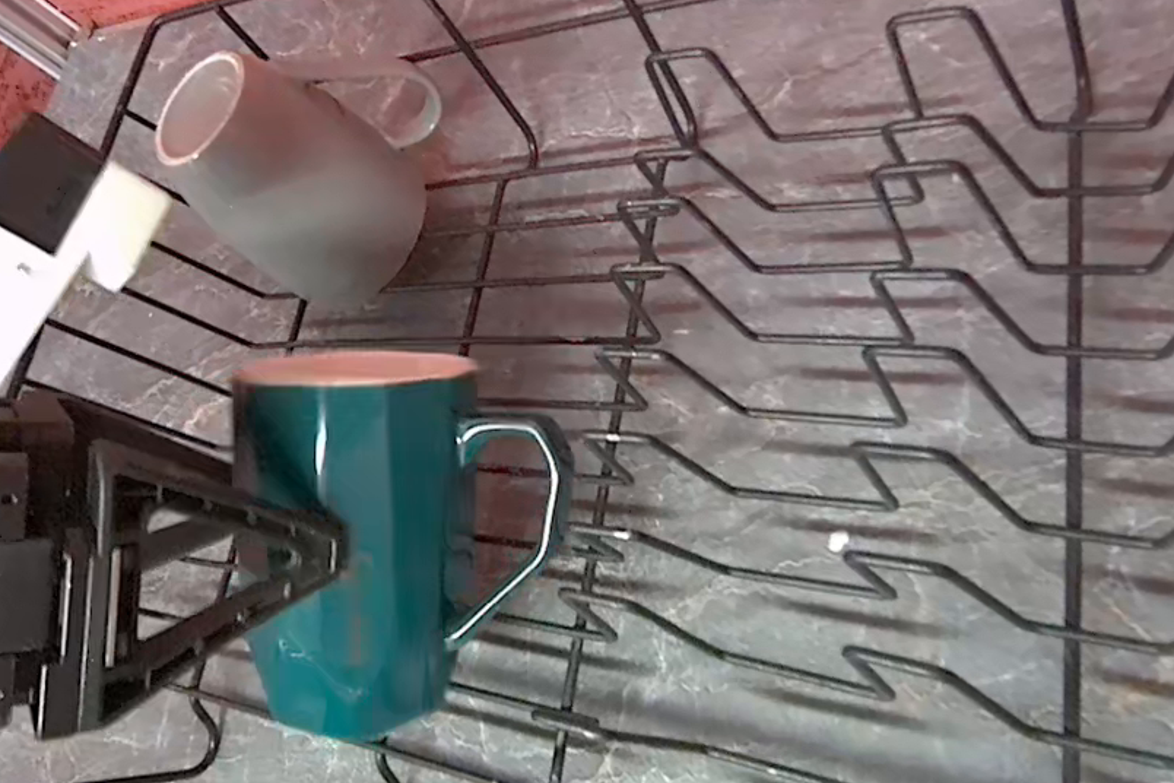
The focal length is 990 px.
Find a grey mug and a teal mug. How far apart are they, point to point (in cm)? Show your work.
Grey mug: at (294, 173), depth ≈ 40.9 cm
Teal mug: at (365, 573), depth ≈ 30.4 cm
Difference in the image plane ≈ 13.6 cm
Depth difference = 40.9 - 30.4 = 10.5 cm
Total distance = √(difference in the image plane² + depth difference²) = √(13.6² + 10.5²) = 17.2 cm
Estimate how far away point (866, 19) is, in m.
0.401
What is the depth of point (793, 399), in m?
0.355
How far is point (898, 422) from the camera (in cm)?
33.1
